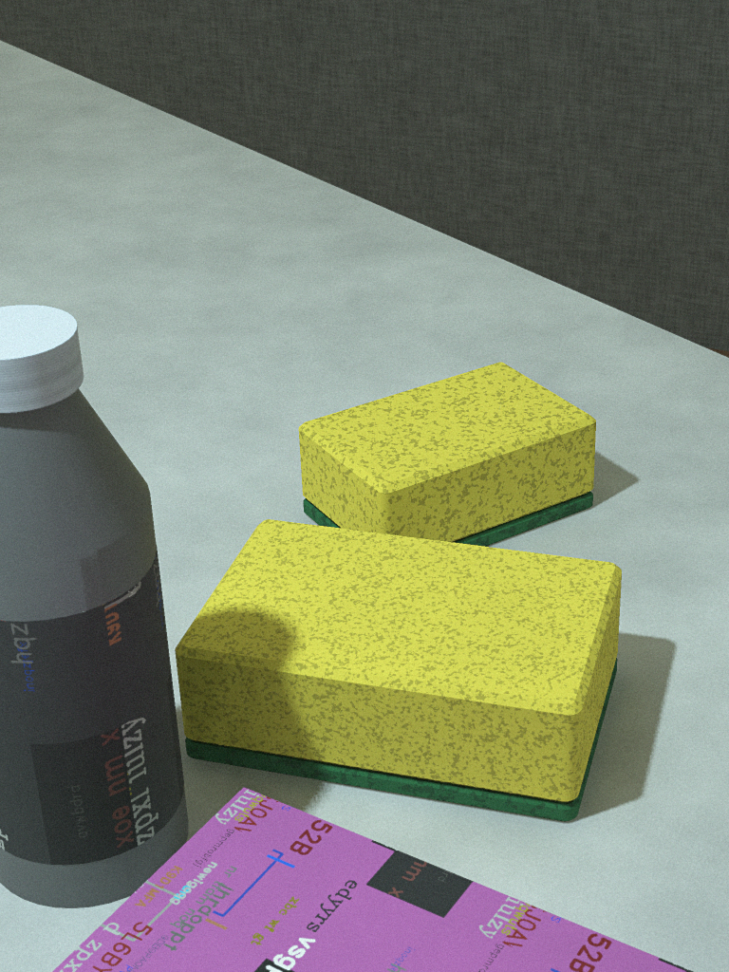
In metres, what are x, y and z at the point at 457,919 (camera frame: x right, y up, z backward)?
(0.021, -0.097, -0.362)

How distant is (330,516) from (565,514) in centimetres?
8.4

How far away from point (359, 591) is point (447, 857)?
83mm

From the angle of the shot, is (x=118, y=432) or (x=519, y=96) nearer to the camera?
(x=118, y=432)

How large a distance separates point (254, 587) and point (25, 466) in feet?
0.407

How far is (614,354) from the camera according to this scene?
695 millimetres

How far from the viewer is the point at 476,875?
42.5 centimetres

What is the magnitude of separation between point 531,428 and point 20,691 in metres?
0.234

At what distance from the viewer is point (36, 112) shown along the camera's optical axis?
1032 mm

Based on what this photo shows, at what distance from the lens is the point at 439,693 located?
1.417ft

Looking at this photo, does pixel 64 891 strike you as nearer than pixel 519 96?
Yes

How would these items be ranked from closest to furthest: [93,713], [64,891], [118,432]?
[93,713]
[64,891]
[118,432]

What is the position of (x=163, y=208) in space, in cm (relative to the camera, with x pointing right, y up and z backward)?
(-10.8, 14.9, -87.1)

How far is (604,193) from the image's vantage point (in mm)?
2818

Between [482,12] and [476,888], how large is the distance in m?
2.561

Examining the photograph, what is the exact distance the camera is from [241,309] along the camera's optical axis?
75.0 centimetres

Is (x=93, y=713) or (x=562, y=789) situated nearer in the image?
(x=93, y=713)

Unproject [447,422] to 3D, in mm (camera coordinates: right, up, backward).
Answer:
(29, 22, -567)

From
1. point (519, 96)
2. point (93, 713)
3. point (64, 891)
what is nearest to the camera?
point (93, 713)

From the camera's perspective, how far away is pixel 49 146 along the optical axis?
3.185 feet

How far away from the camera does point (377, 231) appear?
83.1 centimetres

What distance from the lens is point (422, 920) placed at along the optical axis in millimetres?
363

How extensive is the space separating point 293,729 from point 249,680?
1.9cm
